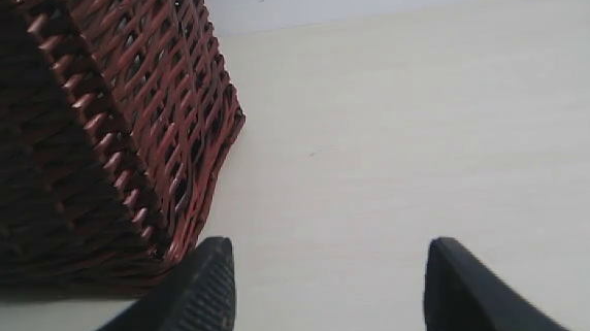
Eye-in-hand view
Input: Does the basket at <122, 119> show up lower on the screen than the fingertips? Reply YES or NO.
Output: NO
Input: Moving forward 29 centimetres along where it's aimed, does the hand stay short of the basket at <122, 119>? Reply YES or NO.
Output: NO
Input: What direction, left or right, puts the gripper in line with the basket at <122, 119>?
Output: Left
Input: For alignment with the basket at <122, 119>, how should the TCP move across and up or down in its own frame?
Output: 12.1 centimetres to the left, 2.4 centimetres down
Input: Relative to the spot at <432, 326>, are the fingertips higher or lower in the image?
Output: Higher
